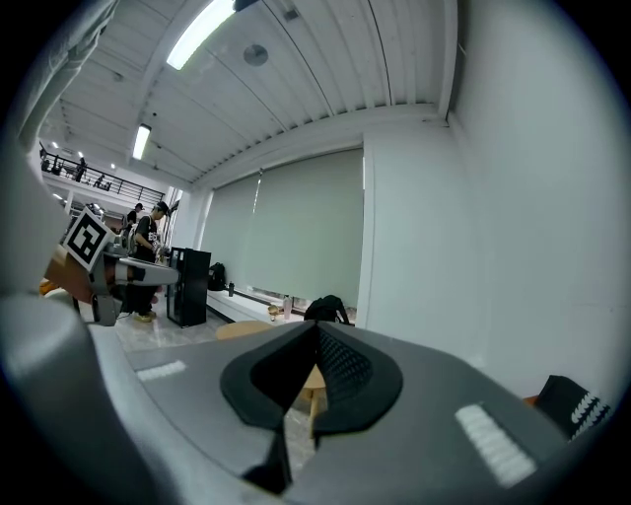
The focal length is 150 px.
What distance is pixel x=374, y=138 from the camera at, in meters? Round it. Format: JSON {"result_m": 1.4}
Compute the norm of the vector from pixel x=435, y=140 to pixel x=340, y=264. [meters] Round it. Format: JSON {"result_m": 1.7}
Next, the distance between pixel x=218, y=147 and pixel x=374, y=138. [meters] Round it. Format: JSON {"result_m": 2.6}
What's the as-the-crow-flies distance from pixel x=273, y=132 to pixel x=422, y=257, in meters? Round it. Format: JSON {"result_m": 2.5}
Tell me whether pixel x=227, y=225 is closer to the camera than pixel x=422, y=257. Format: JSON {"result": false}
depth of pixel x=218, y=147
[meters] Round it. Format: JSON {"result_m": 2.0}
depth from camera for pixel x=340, y=264
[meters] Round it. Format: JSON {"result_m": 1.6}
